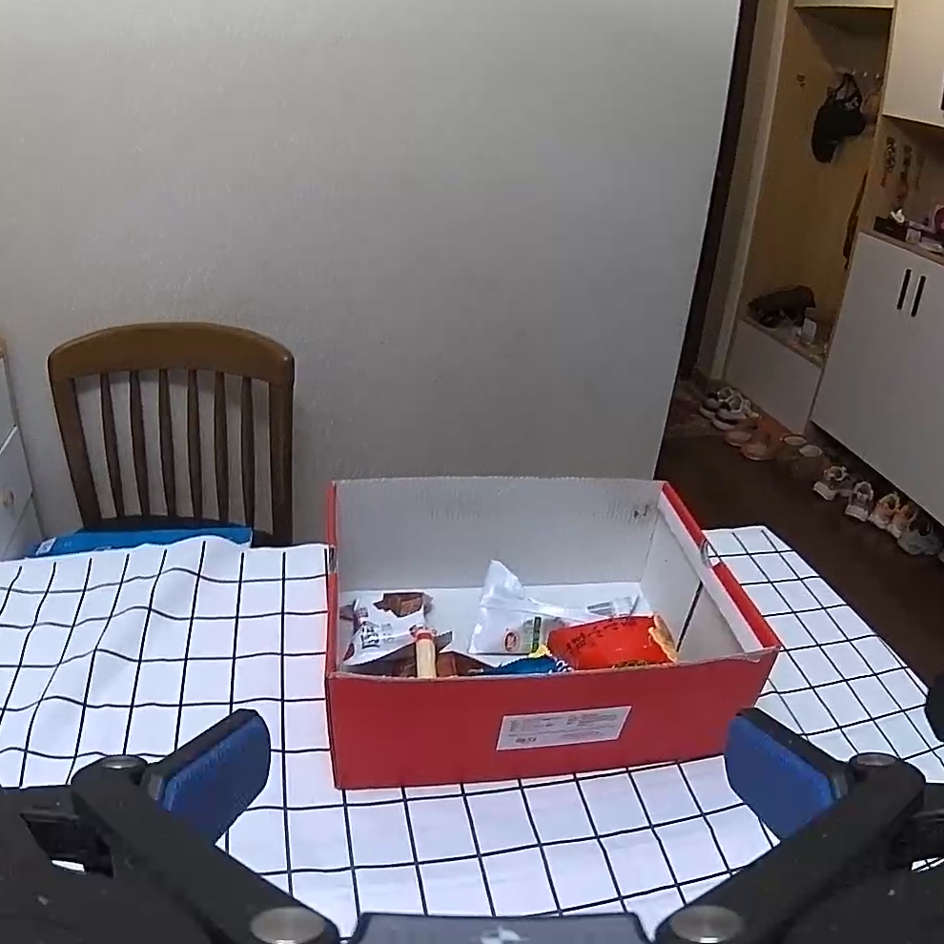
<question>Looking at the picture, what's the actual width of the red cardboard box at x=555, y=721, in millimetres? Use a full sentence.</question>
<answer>The true width of the red cardboard box at x=555, y=721 is 313 millimetres.</answer>
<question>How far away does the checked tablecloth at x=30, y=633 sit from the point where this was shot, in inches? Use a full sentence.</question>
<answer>The camera is separated from the checked tablecloth at x=30, y=633 by 19.4 inches.</answer>
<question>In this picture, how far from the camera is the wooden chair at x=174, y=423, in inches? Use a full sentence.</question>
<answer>The depth of the wooden chair at x=174, y=423 is 45.2 inches.</answer>
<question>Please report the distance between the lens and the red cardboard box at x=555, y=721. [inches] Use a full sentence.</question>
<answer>The red cardboard box at x=555, y=721 sits 16.4 inches from the camera.</answer>
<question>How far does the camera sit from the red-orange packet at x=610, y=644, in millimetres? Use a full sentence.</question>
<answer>Along the camera's viewing axis, the red-orange packet at x=610, y=644 is 490 millimetres out.</answer>
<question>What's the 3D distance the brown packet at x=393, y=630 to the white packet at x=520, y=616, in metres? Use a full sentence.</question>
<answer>The white packet at x=520, y=616 lies at a distance from the brown packet at x=393, y=630 of about 0.099 metres.</answer>
